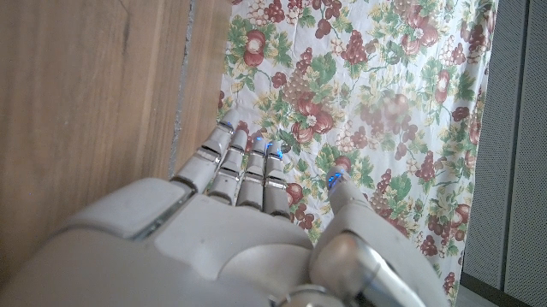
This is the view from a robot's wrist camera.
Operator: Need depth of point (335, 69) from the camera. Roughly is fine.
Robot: 58cm
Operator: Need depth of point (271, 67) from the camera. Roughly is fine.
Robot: 56cm
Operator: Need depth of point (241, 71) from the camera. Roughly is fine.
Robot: 55cm
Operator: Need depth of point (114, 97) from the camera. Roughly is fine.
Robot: 15cm
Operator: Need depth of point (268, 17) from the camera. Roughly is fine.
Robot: 56cm
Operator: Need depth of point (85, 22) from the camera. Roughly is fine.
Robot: 12cm
